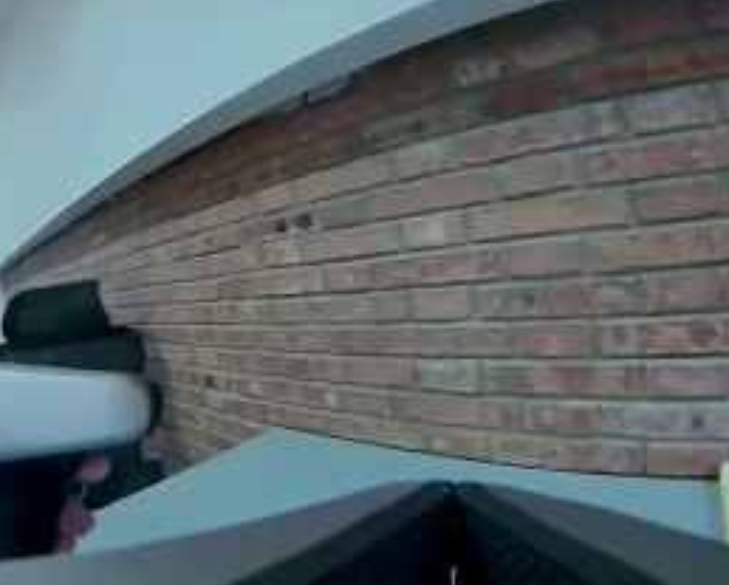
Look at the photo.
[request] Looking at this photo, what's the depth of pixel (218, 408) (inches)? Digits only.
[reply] 45.3
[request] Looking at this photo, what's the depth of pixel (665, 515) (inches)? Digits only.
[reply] 15.7
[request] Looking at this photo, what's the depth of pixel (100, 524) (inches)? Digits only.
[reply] 24.7
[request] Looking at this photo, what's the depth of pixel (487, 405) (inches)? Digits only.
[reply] 25.1
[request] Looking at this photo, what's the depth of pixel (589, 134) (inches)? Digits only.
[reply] 19.1
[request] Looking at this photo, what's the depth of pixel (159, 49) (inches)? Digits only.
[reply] 35.6
